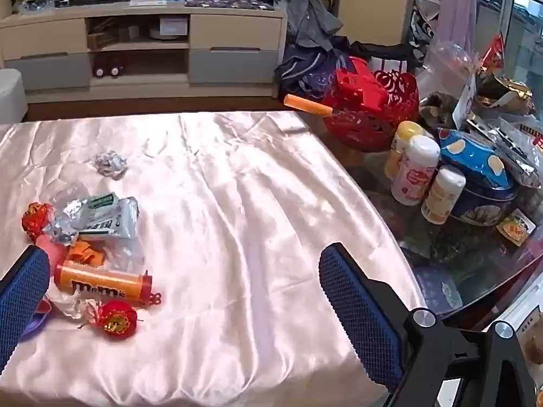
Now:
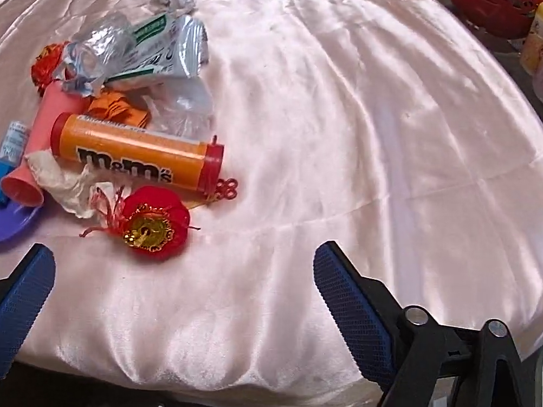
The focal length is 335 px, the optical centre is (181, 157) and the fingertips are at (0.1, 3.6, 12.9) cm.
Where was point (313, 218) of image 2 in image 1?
[205, 311]
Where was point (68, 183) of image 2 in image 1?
[67, 300]
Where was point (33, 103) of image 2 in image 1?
[22, 241]
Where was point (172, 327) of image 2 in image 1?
[134, 372]
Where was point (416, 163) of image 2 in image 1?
[273, 272]
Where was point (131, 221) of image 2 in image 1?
[107, 318]
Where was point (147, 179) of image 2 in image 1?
[111, 296]
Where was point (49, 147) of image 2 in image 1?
[51, 278]
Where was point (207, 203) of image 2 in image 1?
[145, 307]
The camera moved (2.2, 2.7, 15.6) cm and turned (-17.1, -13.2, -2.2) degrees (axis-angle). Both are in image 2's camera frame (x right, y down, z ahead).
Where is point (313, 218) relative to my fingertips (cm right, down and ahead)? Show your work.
Match in image 1: (205, 311)
Lens distortion: too large to triangulate
Estimated depth ≈ 17.4 cm
Right of the camera ≈ 7.4 cm
Down from the camera ≈ 3.4 cm
Offset = (right, down, depth) − fingertips = (7.4, 3.4, 17.4) − (0.1, 3.6, 12.9) = (7.3, -0.2, 4.5) cm
Between the fingers? no
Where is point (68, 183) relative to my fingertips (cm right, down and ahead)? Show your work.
Match in image 1: (67, 300)
Lens distortion: too large to triangulate
Estimated depth ≈ 17.6 cm
Right of the camera ≈ -6.2 cm
Down from the camera ≈ 1.5 cm
Offset = (right, down, depth) − fingertips = (-6.2, 1.5, 17.6) − (0.1, 3.6, 12.9) = (-6.3, -2.1, 4.7) cm
Between the fingers? no
